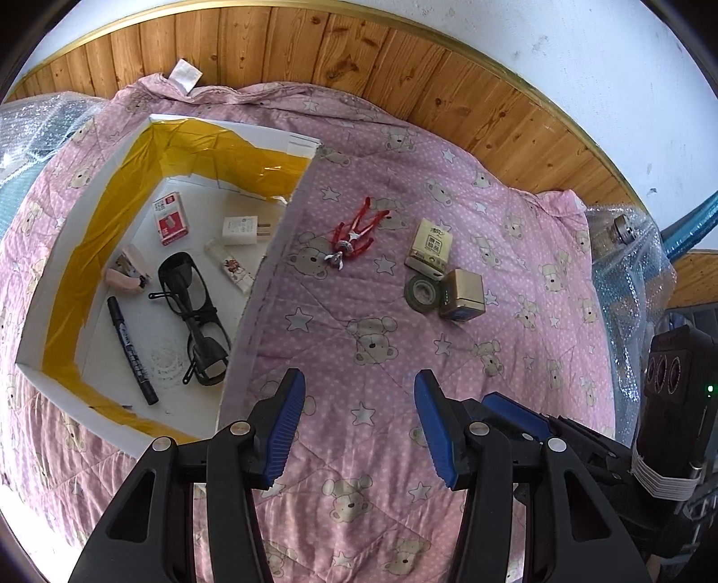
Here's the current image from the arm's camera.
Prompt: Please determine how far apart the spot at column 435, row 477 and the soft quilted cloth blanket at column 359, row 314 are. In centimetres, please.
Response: 22.4 cm.

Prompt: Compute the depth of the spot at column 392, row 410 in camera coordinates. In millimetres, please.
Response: 294 mm.

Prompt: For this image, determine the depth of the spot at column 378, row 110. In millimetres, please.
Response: 398 mm.

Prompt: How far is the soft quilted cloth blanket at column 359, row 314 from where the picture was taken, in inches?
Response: 12.6 in.

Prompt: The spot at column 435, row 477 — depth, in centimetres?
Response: 27.8 cm.

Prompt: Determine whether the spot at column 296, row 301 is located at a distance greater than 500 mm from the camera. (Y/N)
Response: N.

